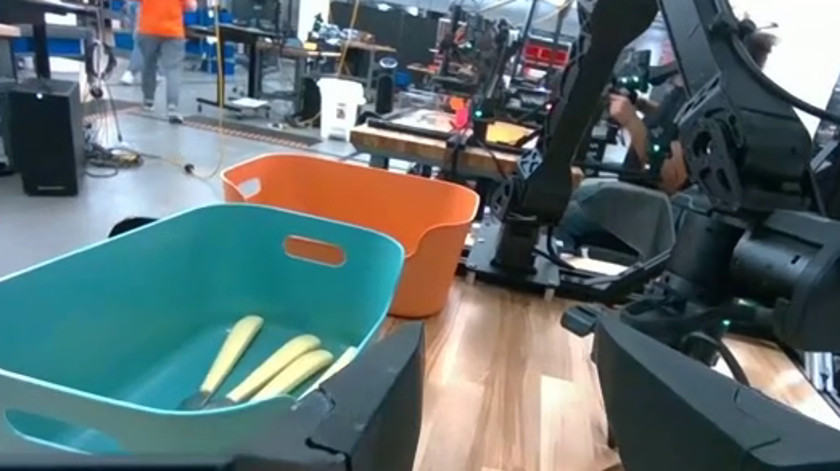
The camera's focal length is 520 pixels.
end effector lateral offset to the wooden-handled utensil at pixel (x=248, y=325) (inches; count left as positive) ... 8.4
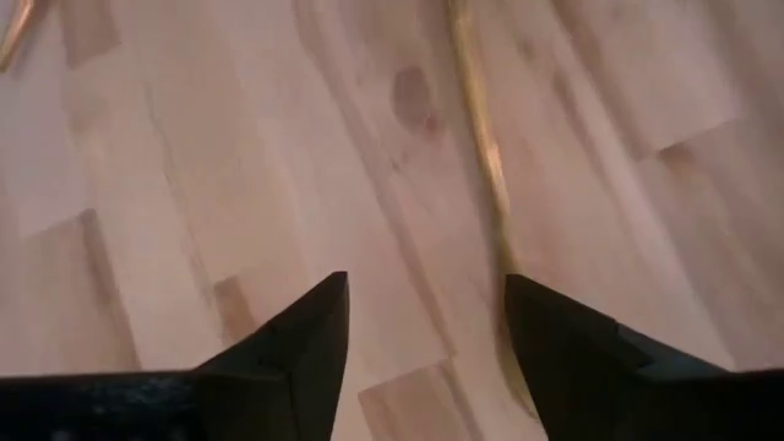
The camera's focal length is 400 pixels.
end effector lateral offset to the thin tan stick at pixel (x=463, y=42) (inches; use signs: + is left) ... -0.6
